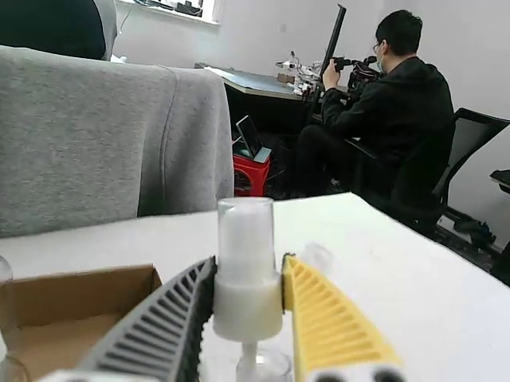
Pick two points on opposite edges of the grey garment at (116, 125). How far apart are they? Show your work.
True span ≈ 19.8 cm
Edges: (116, 64), (116, 220)
Span in pixels = 220 − 64 = 156 px
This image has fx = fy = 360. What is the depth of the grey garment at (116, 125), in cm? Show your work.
Depth = focal length × true span / span in pixels = 360 × 19.8 / 156 = 45.7 cm
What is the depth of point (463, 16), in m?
2.317
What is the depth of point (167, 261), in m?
0.406
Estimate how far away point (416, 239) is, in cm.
59.5
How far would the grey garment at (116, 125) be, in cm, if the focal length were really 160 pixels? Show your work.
Depth = focal length × true span / span in pixels = 160 × 19.8 / 156 = 20.3 cm
